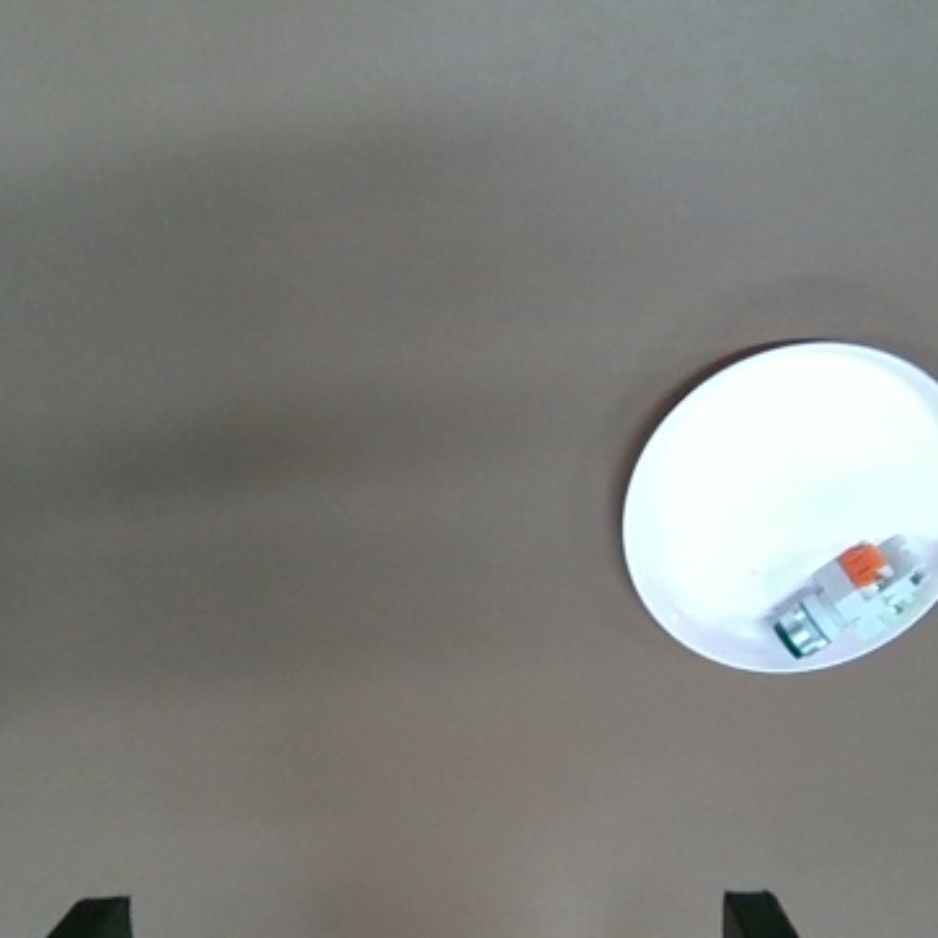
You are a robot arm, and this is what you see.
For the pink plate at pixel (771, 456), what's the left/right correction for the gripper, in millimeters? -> 157 mm right
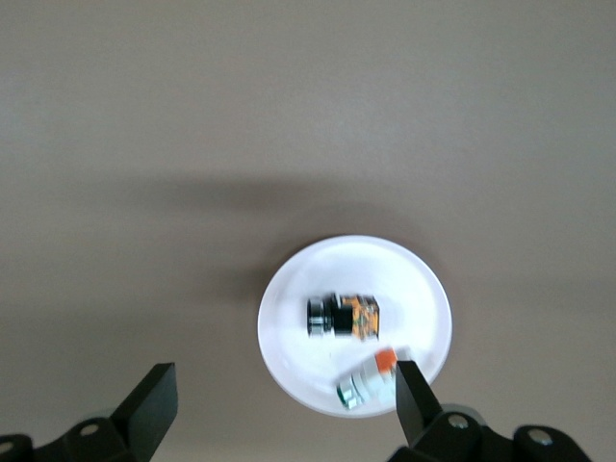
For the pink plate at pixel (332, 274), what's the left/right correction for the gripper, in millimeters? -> 34 mm right
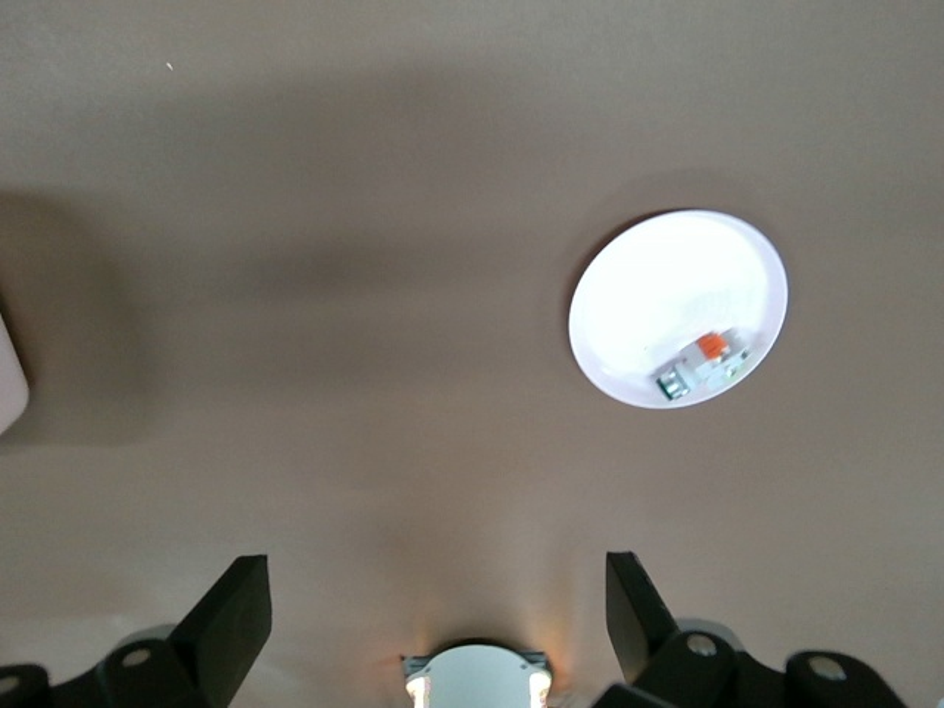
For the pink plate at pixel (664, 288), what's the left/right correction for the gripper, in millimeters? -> 177 mm right
